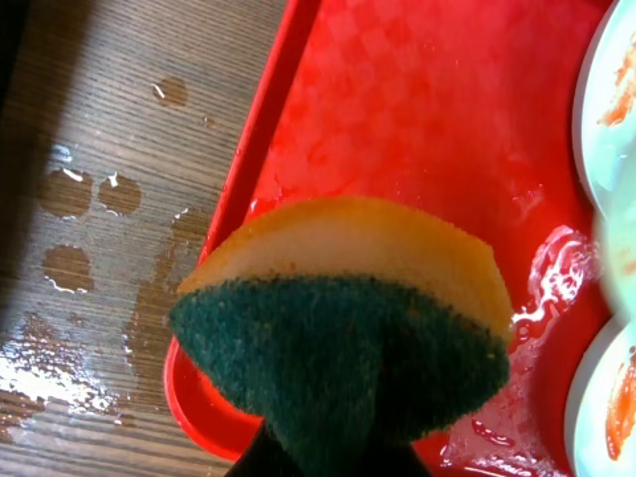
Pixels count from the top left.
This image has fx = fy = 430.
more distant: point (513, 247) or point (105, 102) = point (513, 247)
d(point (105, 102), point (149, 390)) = 6 inches
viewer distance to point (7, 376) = 8 inches
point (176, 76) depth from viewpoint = 8 inches
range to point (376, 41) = 8 inches
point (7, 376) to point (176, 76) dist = 7 inches
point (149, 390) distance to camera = 9 inches
